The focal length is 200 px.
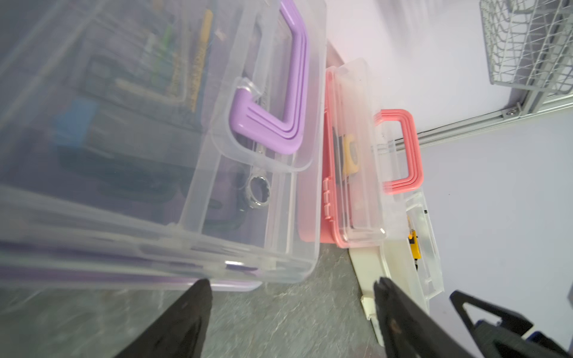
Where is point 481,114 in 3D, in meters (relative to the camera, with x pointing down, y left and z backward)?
(-0.170, -0.558, -0.583)

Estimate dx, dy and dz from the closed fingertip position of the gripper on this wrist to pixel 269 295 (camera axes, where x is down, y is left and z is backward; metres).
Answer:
(0.085, 0.024, -0.148)

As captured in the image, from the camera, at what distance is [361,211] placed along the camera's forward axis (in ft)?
0.839

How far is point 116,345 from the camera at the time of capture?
13.6cm

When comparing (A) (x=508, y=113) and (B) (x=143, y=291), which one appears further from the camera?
(A) (x=508, y=113)

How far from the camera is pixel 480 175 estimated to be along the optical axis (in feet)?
1.954

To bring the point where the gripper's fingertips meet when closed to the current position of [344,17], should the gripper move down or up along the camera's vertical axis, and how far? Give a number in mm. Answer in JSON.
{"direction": "up", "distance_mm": 280}

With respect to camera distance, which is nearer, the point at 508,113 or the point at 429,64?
the point at 429,64

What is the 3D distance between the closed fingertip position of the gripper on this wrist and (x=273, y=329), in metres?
0.188

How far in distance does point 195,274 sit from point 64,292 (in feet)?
0.246

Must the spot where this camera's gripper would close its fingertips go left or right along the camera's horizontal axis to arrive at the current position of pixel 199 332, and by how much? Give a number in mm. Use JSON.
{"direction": "left", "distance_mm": 38}

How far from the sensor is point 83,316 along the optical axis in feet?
0.417

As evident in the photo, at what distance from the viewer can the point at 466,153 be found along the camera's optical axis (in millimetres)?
624

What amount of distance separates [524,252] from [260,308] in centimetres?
70.7

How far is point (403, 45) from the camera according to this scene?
14.36 inches

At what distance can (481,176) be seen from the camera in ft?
1.949

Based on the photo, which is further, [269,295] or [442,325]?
[442,325]

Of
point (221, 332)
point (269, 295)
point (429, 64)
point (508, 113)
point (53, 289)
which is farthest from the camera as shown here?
point (508, 113)

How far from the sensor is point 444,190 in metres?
0.640

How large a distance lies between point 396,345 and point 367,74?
309 mm

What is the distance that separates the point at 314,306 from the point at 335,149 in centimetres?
22.4

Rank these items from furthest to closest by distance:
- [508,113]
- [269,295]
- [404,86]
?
[508,113]
[404,86]
[269,295]

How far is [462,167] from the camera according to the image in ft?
2.047

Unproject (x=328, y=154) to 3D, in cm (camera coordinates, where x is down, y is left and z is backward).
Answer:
(-2.8, -5.5, -28.0)

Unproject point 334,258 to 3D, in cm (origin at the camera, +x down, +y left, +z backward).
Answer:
(14.5, -8.6, -37.9)

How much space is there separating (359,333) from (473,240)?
44.7cm

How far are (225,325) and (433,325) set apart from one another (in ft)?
0.627
